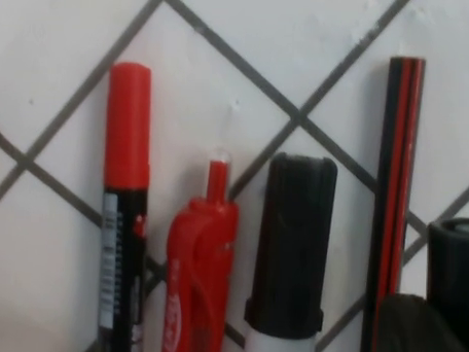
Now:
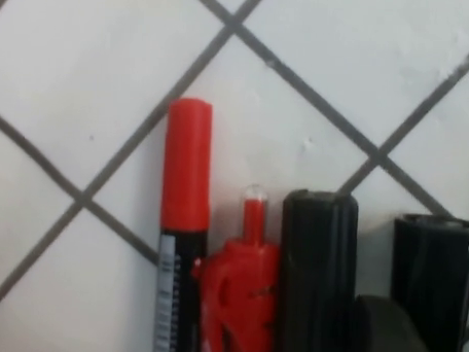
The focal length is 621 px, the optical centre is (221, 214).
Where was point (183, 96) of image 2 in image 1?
[120, 60]
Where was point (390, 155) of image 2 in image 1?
[309, 116]
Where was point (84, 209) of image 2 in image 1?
[27, 171]
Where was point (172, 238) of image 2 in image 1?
[114, 196]
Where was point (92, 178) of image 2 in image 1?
[33, 141]
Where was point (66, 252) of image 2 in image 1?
[11, 213]
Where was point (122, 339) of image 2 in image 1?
[68, 294]
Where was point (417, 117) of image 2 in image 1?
[333, 79]
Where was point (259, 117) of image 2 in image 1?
[190, 81]
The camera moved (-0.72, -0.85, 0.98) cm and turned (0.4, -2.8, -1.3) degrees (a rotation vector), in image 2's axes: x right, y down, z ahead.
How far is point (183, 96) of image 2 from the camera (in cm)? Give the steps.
Same point in image 1: (120, 60)
Lens distortion: small
Corrected for the turn = (120, 60) rotated by (-0.4, 2.8, 1.3) degrees = (155, 64)
Disparity in y = 64 - 96 = -32 px
Pixels from centre = 64 - 214 = -150 px
Depth = (focal length · move down - pixels from centre · move ahead) / disparity = (621 · (-0.85) - (-150) · 0.98) / (-32) = (-527.85 - (-147)) / (-32) = -380.85 / (-32) = 11.9 cm
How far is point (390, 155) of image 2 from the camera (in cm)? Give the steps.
Same point in image 1: (309, 116)
Lens distortion: small
Corrected for the turn = (309, 116) rotated by (-0.4, 2.8, 1.3) degrees = (342, 122)
Disparity in x = 342 - 390 = -48 px
Pixels from centre = 342 - 221 = 121 px
Depth = (focal length · move right - pixels from centre · move ahead) / disparity = (621 · (-0.72) - 121 · 0.98) / (-48) = (-447.12 - 118.58) / (-48) = -565.7 / (-48) = 11.8 cm
